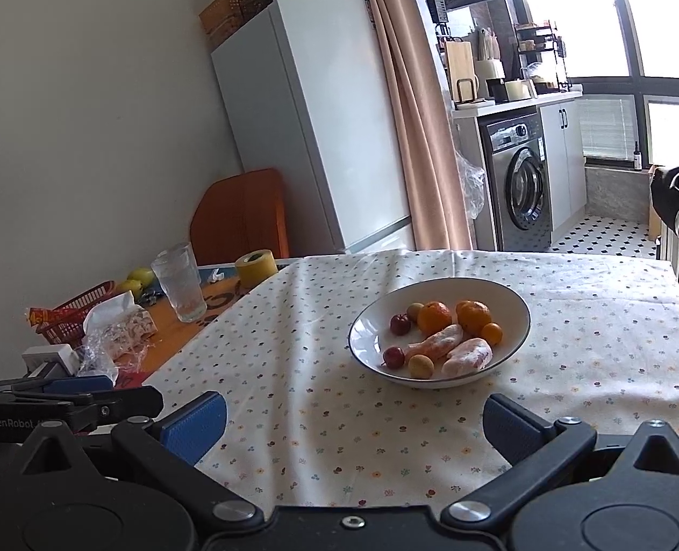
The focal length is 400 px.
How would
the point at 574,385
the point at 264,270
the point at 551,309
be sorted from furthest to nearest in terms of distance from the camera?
the point at 264,270 > the point at 551,309 > the point at 574,385

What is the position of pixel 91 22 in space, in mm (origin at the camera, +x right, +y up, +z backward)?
(-964, 998, -1098)

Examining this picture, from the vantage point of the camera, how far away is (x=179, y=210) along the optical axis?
4.878 ft

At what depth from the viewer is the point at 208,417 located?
0.375ft

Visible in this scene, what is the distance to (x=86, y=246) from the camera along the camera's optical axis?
4.156ft

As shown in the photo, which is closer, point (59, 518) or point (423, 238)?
point (59, 518)

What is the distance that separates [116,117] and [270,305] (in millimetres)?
1137

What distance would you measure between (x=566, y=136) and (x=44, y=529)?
2.765m

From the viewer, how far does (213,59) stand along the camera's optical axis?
140.8 cm

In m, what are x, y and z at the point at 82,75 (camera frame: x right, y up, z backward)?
(-0.965, 0.763, -1.139)

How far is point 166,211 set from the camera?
57.15 inches

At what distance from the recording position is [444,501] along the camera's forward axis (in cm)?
27.0

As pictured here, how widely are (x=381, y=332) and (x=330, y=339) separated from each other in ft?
0.265

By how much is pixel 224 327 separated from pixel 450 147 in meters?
1.144

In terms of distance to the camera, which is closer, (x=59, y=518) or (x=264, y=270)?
(x=59, y=518)

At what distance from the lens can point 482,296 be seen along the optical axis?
485 mm

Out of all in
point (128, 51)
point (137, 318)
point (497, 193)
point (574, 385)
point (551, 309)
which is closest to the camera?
point (574, 385)

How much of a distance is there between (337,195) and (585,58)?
2.315 m

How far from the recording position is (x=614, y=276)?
1.582ft

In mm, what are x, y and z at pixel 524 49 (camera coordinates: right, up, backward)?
(1306, 1655, -2334)

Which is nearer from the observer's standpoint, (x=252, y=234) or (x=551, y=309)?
(x=551, y=309)

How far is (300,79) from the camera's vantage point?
43.60 inches

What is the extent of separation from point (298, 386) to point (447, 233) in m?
1.199
